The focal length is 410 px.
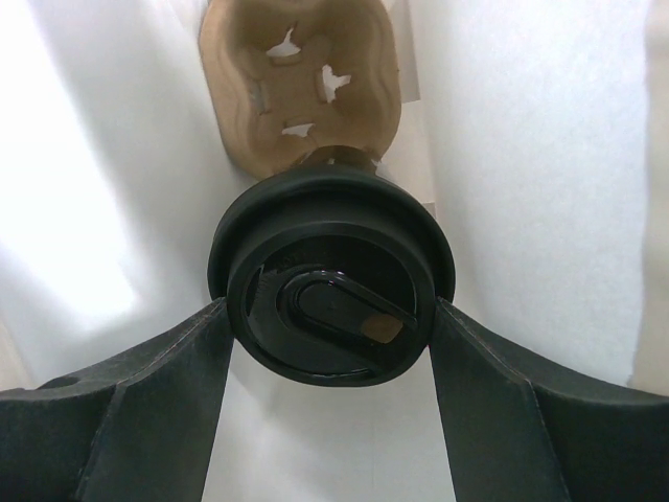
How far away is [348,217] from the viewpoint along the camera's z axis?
122mm

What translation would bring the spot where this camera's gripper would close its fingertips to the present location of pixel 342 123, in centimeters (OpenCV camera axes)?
(0.5, -9.0, 7.2)

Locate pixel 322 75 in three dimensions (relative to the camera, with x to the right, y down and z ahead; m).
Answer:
(-0.007, -0.094, 0.215)

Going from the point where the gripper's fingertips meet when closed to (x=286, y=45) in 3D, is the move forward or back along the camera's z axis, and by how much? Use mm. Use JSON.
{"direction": "forward", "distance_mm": 58}

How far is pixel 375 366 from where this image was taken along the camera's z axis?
14.5 centimetres

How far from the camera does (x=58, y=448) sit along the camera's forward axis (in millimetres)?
55

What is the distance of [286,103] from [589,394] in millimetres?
199

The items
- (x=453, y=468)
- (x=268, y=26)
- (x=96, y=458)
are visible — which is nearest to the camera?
(x=96, y=458)

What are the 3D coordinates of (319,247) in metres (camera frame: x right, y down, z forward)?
(-0.005, -0.003, 0.129)

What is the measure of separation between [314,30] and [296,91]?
0.03m

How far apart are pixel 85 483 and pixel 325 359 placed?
92mm

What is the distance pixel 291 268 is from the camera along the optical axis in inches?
5.20

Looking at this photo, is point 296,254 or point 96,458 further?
point 296,254

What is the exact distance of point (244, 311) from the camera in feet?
0.45

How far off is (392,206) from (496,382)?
0.07 m

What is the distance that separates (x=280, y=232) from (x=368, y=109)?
0.400ft

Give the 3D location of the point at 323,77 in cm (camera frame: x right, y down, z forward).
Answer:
(-0.6, -9.3, 21.5)

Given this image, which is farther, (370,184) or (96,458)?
(370,184)

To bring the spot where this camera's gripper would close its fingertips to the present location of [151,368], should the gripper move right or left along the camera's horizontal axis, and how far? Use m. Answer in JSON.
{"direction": "left", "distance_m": 0.036}

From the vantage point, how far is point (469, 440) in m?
0.10

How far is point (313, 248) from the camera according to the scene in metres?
0.13

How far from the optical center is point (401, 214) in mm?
134

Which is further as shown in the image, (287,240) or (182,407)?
(287,240)

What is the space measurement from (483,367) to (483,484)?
2.7 centimetres

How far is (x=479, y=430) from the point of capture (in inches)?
3.72

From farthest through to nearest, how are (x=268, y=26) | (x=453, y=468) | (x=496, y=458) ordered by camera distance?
(x=268, y=26)
(x=453, y=468)
(x=496, y=458)

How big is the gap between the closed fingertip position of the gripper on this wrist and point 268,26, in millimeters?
145
